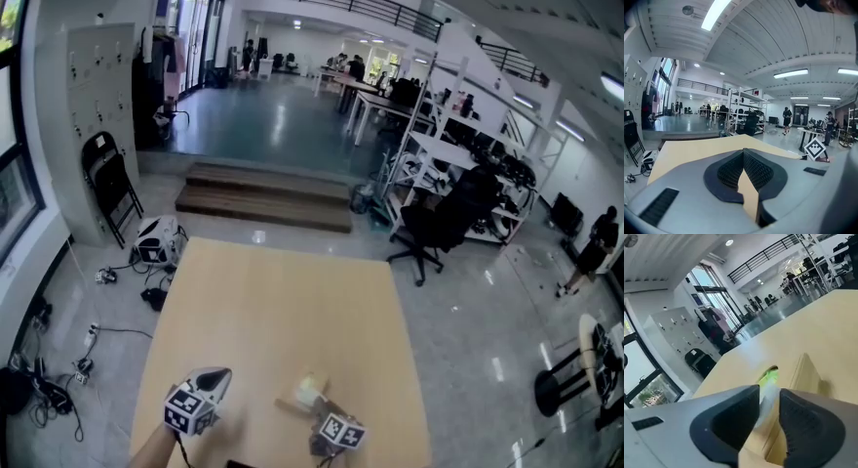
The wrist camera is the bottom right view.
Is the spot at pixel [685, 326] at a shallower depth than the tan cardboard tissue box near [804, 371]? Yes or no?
no
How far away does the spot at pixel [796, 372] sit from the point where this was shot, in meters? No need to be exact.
0.15 m
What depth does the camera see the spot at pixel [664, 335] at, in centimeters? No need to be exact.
176 cm
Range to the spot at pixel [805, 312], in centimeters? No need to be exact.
53 cm
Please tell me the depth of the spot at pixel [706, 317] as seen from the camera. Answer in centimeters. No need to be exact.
309 cm
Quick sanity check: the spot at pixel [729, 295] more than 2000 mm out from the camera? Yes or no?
yes
